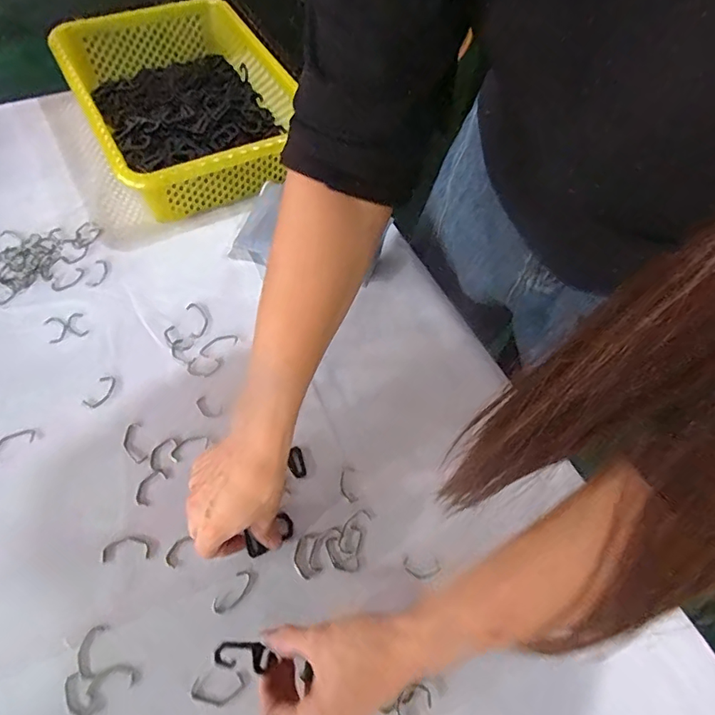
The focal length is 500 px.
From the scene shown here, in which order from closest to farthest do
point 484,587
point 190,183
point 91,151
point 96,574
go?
point 484,587
point 96,574
point 190,183
point 91,151

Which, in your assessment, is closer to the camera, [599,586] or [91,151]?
[599,586]

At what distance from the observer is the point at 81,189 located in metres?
0.62

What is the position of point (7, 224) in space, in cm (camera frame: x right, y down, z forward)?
(-41.9, -16.0, 57.7)

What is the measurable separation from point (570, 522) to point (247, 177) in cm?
51.8

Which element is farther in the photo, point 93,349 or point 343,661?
point 93,349

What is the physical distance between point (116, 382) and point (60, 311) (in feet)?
0.37

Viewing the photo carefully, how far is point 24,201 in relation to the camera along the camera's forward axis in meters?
0.60

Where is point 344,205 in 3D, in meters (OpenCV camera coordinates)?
(-0.008, -0.096, 0.312)

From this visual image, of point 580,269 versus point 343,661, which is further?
point 580,269

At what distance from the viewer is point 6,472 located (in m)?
0.43

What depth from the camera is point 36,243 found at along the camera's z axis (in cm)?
56.6

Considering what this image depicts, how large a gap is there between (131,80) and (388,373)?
595 mm

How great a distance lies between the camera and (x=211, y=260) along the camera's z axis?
582mm

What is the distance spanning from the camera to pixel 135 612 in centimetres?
39.3

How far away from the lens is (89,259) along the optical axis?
1.847 feet

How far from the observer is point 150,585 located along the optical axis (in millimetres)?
403

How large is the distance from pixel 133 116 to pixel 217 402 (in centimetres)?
45.4

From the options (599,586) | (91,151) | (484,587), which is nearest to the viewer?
(599,586)

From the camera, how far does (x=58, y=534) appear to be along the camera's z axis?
16.21 inches

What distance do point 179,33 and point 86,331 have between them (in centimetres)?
50.3

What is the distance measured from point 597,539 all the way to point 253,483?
21.9 cm

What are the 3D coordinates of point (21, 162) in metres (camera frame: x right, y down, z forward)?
(-0.449, -0.261, 0.643)
